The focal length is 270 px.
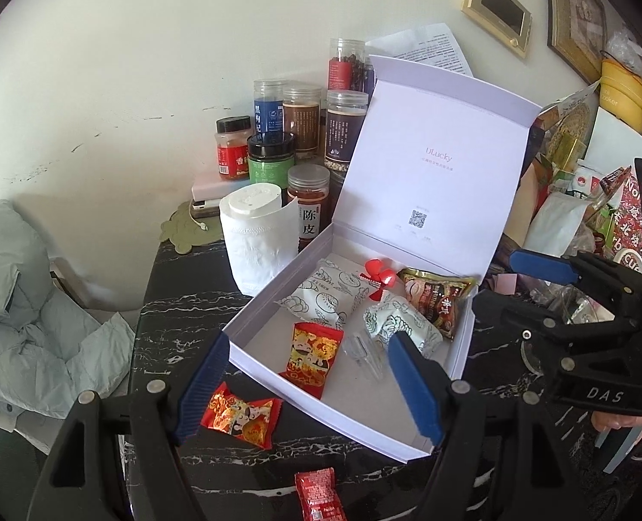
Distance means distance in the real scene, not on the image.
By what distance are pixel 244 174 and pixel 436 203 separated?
307 millimetres

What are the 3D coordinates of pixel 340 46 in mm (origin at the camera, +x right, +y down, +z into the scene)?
(35, -341, 317)

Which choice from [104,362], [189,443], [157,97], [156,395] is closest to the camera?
[156,395]

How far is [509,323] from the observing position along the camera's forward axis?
0.106 meters

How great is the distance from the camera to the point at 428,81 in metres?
0.263

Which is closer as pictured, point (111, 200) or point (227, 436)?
point (227, 436)

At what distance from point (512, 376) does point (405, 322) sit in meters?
0.199

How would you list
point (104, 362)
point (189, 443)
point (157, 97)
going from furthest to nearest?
point (104, 362), point (157, 97), point (189, 443)

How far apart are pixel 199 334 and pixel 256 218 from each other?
162mm

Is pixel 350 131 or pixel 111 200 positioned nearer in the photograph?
pixel 350 131

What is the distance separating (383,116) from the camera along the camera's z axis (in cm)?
31.7

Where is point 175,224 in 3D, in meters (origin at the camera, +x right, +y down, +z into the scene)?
(-0.272, -0.068, 0.439)

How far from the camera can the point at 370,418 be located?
0.231m

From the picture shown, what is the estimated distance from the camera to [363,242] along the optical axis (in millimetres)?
364

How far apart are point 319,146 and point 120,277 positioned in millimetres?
628

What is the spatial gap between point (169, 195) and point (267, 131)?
0.256 metres

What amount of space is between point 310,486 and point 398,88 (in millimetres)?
478

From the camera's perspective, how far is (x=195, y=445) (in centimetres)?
19.4

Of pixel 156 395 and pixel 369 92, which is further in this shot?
pixel 369 92

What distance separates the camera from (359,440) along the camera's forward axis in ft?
0.700

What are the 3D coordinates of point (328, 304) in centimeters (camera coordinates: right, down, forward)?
(0.8, 4.8, 28.3)

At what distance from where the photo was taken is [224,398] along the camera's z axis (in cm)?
21.2

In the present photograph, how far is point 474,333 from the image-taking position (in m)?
0.313
